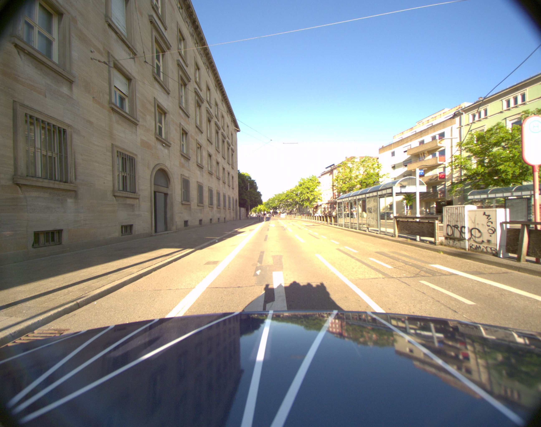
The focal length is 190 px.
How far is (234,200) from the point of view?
36.0m

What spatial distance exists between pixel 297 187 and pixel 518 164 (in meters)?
51.1

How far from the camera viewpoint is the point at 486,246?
18.0 ft

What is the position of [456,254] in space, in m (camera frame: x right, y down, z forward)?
(6.09, 1.27, 6.25)

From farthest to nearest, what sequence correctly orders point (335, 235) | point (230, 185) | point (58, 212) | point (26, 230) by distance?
1. point (230, 185)
2. point (335, 235)
3. point (58, 212)
4. point (26, 230)

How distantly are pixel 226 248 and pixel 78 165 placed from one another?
6.64 metres

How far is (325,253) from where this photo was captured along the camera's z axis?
7.65 m

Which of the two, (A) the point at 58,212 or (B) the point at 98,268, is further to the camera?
(A) the point at 58,212

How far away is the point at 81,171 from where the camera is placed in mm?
7467

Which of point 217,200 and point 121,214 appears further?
point 217,200

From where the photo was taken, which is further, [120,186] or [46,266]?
[120,186]

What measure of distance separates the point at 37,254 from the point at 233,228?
14341mm

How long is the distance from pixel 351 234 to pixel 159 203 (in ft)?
43.6

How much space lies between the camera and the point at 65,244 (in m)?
6.81

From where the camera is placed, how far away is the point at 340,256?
22.8 feet

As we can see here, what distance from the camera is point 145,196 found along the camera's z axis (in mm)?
11130

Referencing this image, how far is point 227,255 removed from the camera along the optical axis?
7.88m

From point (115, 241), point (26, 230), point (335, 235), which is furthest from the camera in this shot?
point (335, 235)

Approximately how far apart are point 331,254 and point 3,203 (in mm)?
10137

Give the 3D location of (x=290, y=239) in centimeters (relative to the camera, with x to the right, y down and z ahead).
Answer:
(117, 148, 1161)

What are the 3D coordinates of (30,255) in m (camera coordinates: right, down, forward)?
(-7.38, 1.23, 5.82)

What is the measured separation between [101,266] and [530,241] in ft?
38.5

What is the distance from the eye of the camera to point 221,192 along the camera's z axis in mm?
27559
